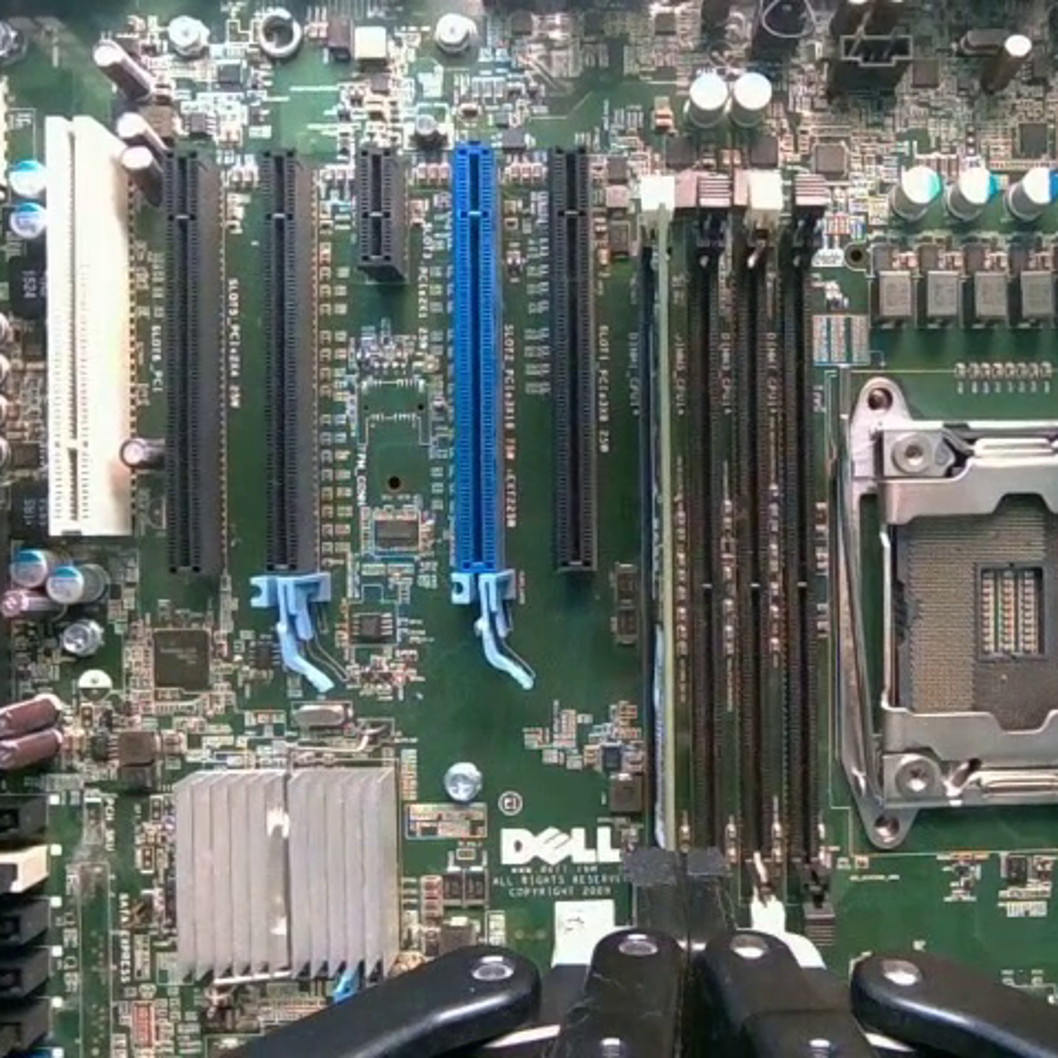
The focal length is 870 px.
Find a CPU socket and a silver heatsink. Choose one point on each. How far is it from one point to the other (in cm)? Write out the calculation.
CPU socket: pixel (1012, 594), depth ~ 19.1 cm
Silver heatsink: pixel (287, 854), depth ~ 18.2 cm
Offset across the image ~ 16.6 cm
Depth offset = 19.1 - 18.2 = 0.9 cm
Straight-line distance = sqrt(offset across the image**2 + depth offset**2) = sqrt(16.6**2 + 0.9**2) = 16.6 cm
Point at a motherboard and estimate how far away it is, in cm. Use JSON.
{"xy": [545, 452], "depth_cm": 19.1}
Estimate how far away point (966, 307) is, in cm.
19.2
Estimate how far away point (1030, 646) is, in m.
0.19
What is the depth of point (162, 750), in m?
0.19
